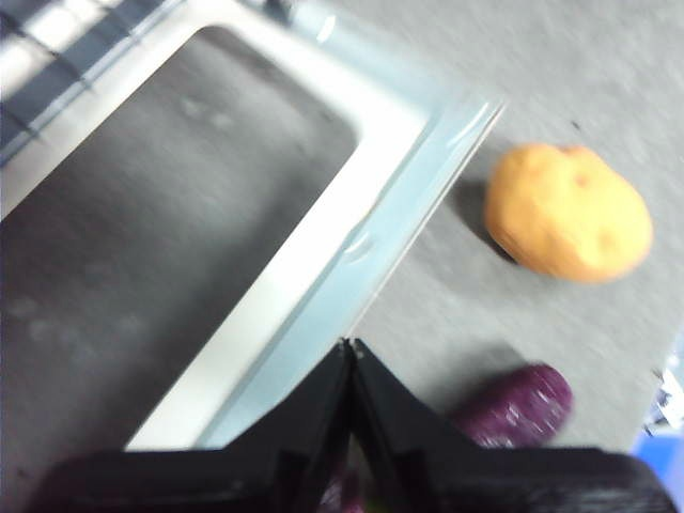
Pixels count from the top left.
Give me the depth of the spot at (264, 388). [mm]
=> approx. 194 millimetres
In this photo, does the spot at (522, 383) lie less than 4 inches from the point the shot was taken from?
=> no
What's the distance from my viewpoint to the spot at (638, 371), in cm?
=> approx. 29.0 centimetres
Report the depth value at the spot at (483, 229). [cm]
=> approx. 28.5 centimetres
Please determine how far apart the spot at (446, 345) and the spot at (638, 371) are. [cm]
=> approx. 12.4 centimetres
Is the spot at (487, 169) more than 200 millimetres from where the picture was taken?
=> yes
